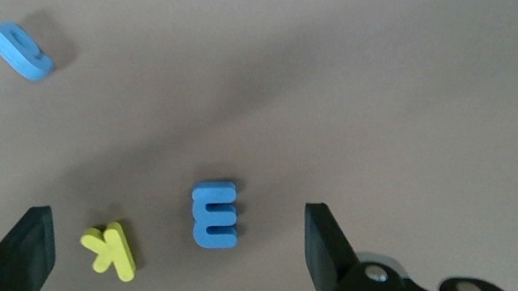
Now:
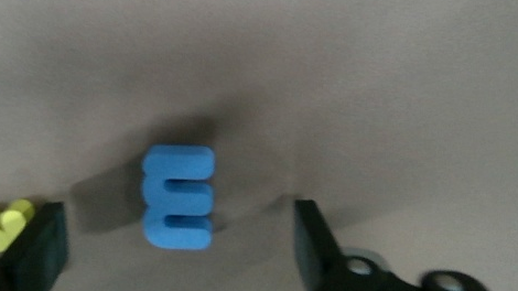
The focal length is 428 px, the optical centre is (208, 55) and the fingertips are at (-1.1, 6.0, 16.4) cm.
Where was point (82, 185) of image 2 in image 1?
[153, 210]
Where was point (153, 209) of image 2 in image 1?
[199, 223]
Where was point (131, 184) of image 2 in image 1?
[185, 207]
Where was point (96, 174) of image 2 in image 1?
[162, 203]
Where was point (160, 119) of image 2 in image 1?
[201, 165]
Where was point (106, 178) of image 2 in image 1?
[168, 204]
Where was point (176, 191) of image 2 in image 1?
[213, 210]
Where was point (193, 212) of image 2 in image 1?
[224, 223]
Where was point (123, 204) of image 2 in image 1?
[180, 221]
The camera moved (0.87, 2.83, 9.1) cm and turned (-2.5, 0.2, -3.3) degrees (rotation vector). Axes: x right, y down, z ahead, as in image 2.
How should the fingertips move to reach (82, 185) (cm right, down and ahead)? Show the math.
Match in image 1: (153, 210)
Lens distortion: small
Corrected for the turn = (153, 210) rotated by (2.5, -0.2, 3.3) degrees = (144, 186)
Disparity in x = 144 - 82 = 62 px
Pixels from centre = 144 - 208 = -64 px
Depth = (focal length × move right - pixels from centre × move ahead) / disparity = (428 × 0.87 - (-64) × 9.1) / 62 = (372.36 - (-582.4)) / 62 = 954.76 / 62 = 15.4 cm
Right of the camera = (x - centre x) × depth / focal length = (82 - 208) × 15.4 / 428 = -4.5 cm
Down from the camera = (y - centre y) × depth / focal length = (185 - 55) × 15.4 / 428 = 4.7 cm
From the fingertips = (right, down, depth) - fingertips = (-4.5, 4.7, 15.4) - (-1.1, 6.0, 16.4) = (-3.4, -1.3, -1.0) cm
Would closing now pinch that exact spot? maybe
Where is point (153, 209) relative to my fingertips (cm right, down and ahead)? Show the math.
Match in image 1: (199, 223)
Lens distortion: small
Corrected for the turn = (199, 223) rotated by (2.5, -0.2, 3.3) degrees = (189, 201)
Disparity in x = 189 - 153 = 36 px
Pixels from centre = 189 - 208 = -19 px
Depth = (focal length × move right - pixels from centre × move ahead) / disparity = (428 × 0.87 - (-19) × 9.1) / 36 = (372.36 - (-172.9)) / 36 = 545.26 / 36 = 15.1 cm
Right of the camera = (x - centre x) × depth / focal length = (153 - 208) × 15.1 / 428 = -1.9 cm
Down from the camera = (y - centre y) × depth / focal length = (209 - 55) × 15.1 / 428 = 5.4 cm
From the fingertips = (right, down, depth) - fingertips = (-1.9, 5.4, 15.1) - (-1.1, 6.0, 16.4) = (-0.8, -0.6, -1.3) cm
Would closing now pinch that exact spot? yes
